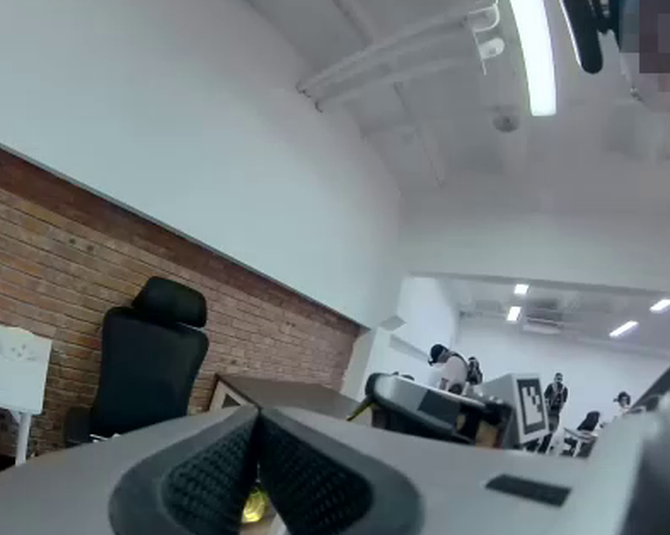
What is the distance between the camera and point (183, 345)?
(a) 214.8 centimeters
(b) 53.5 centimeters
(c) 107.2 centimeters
c
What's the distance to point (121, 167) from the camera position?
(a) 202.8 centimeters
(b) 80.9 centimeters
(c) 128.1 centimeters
b
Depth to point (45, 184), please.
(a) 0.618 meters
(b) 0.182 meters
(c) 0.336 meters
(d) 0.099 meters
a
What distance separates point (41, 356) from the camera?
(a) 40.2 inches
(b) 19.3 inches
b
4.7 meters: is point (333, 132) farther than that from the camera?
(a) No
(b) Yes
a
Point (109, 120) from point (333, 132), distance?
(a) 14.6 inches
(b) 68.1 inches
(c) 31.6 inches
b
